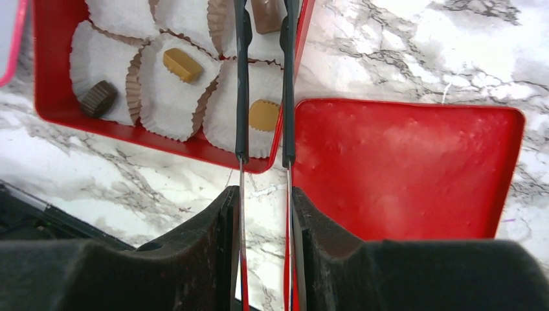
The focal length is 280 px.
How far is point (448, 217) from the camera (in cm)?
27.6
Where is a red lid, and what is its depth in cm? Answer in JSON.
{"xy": [404, 165], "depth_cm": 26.7}
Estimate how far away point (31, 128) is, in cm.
29.8
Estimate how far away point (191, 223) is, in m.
0.094
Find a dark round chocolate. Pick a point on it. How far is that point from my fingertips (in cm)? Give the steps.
Where the fingertips would meet: pixel (266, 192), depth: about 14.9 cm
Dark round chocolate: pixel (100, 97), depth: about 25.7 cm
Ahead = object depth - fingertip depth = 25.7 - 14.9 = 10.8 cm
Right of the fingertips: about -15.7 cm
Down from the fingertips: about -7.4 cm
Total distance = sqrt(ahead^2 + right^2 + down^2) = sqrt(10.8^2 + (-15.7)^2 + (-7.4)^2) = 20.4 cm
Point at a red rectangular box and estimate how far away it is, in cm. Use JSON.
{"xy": [57, 14], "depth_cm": 22.2}
